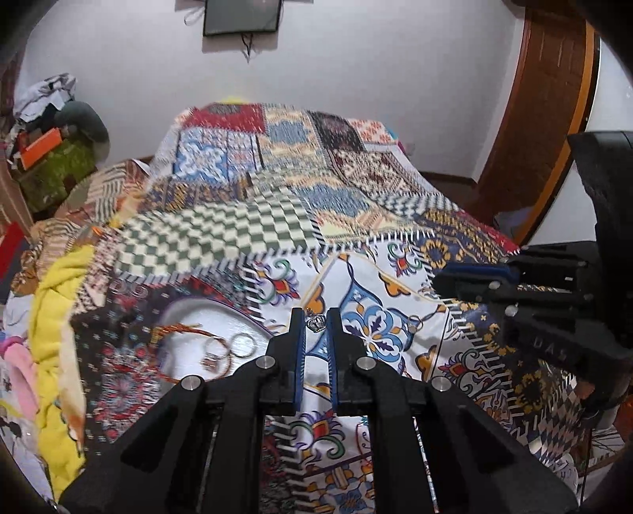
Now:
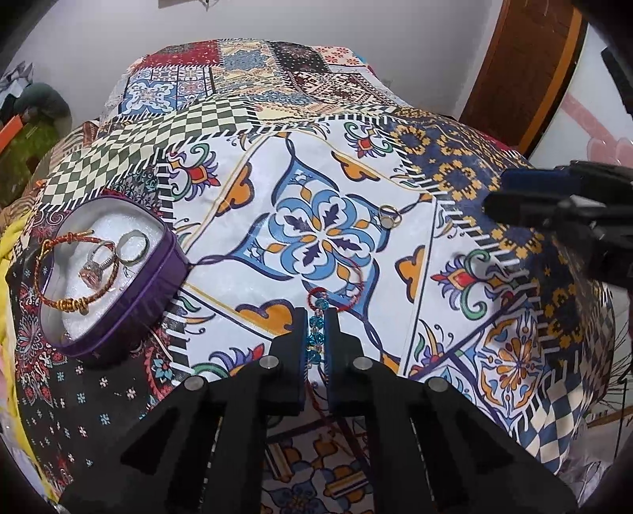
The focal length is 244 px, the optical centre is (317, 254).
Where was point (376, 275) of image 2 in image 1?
[403, 367]
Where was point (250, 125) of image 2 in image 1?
[317, 243]
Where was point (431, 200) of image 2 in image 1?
[445, 310]
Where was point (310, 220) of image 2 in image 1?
[362, 328]
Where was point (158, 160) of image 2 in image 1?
[244, 265]
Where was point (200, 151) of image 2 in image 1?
[282, 267]
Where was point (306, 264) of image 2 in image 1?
hidden
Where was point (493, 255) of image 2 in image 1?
[481, 354]
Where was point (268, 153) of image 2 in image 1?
[335, 276]
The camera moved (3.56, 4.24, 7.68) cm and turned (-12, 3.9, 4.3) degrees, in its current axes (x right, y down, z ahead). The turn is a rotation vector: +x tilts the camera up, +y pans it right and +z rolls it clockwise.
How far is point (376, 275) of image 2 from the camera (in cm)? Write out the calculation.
Match in image 1: (403, 367)
Lens distortion: too large to triangulate
Depth: about 14.4 cm
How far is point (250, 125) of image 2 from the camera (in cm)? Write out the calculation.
Match in image 1: (317, 243)
Lens distortion: too large to triangulate
Depth: about 18.0 cm
